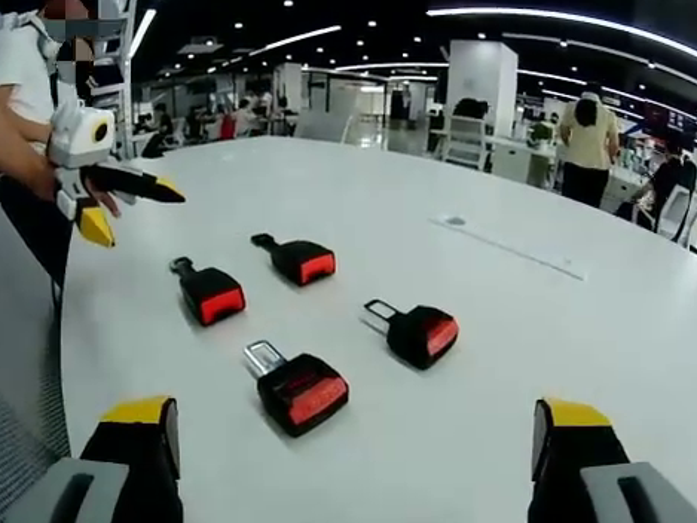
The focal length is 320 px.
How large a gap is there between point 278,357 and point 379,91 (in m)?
7.046

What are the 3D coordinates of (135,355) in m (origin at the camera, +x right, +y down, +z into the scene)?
(-0.194, 0.085, 0.230)

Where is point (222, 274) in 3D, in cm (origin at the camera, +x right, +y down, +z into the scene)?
(-13.4, 1.3, 31.4)

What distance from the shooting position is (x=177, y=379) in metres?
0.215

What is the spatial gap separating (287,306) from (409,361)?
0.458 ft

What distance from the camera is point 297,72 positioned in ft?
19.826

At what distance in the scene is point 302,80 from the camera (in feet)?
20.093

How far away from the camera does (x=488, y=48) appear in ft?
13.581

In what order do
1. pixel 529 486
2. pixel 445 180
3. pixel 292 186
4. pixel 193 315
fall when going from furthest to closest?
pixel 445 180 → pixel 292 186 → pixel 193 315 → pixel 529 486

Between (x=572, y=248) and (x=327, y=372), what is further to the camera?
(x=572, y=248)

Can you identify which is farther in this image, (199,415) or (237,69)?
(237,69)

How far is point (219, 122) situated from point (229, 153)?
404.0cm

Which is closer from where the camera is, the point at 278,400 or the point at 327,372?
the point at 278,400

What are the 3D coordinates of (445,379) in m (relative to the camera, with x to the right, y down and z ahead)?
(0.081, 0.098, 0.240)

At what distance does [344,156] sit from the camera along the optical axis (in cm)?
119.6

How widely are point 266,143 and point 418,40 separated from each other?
5.658 m

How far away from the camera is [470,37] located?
4456 mm

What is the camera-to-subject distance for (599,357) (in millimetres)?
255

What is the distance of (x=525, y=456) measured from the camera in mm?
165

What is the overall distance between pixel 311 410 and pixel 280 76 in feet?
23.754

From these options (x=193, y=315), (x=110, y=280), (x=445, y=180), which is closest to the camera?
(x=193, y=315)

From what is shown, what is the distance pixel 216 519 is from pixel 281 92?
7169 millimetres

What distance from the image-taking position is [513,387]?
0.752ft
